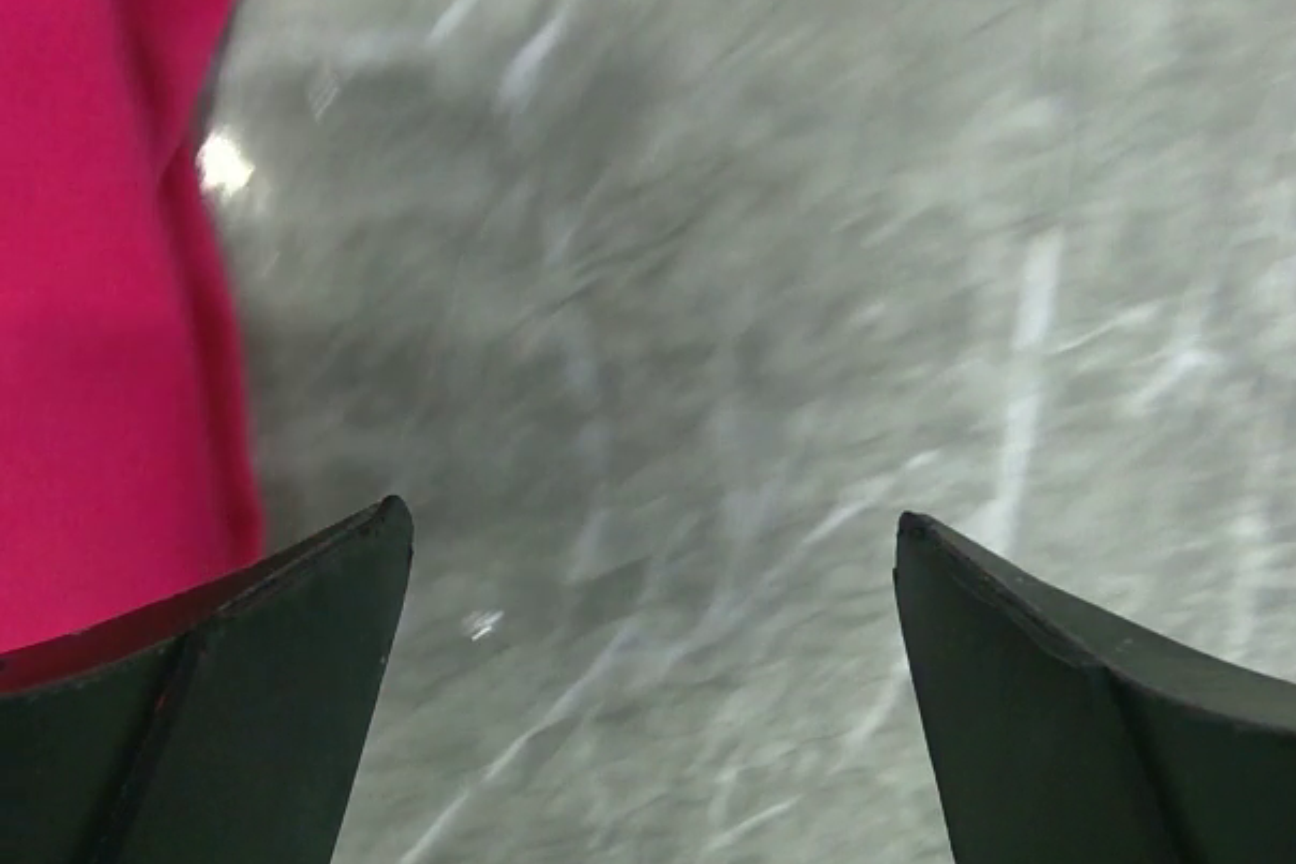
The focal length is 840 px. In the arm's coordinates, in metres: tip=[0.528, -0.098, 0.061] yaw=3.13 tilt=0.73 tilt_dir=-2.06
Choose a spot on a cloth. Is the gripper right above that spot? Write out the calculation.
Cloth: pixel (125, 474)
Going straight down, the gripper lands at: (582, 461)
Gap right in the picture ≈ -0.088 m
Gap up in the picture ≈ 0.007 m
Picture right, in the arm's axes = (cos(yaw), sin(yaw)) = (cos(3.13), sin(3.13)) = (-1.000, 0.012)
Picture up, in the arm's axes = (-sin(yaw), cos(yaw)) = (-0.012, -1.000)
Move = gap right × picture right + gap up × picture up = -0.088 × (-1.000, 0.012) + 0.007 × (-0.012, -1.000) = (0.088, -0.008) m
New position = tip + move = (0.528, -0.098) + (0.088, -0.008) = (0.616, -0.106) m
Length of the move = √(0.088² + (-0.008)²) = 0.088 m
Lined up (within 0.02 m)? 0.088 ≥ 0.02, so no
